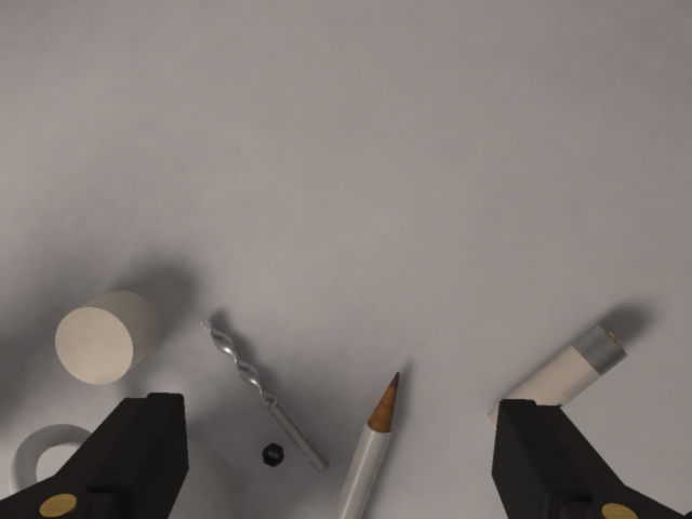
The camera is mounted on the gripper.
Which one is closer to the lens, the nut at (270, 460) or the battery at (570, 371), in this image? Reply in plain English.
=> Between the nut at (270, 460) and the battery at (570, 371), the one that comes first in depth is the battery.
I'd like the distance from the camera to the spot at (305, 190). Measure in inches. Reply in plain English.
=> The distance between the lens and the spot at (305, 190) is 10.0 in.
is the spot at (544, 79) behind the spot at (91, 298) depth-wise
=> No
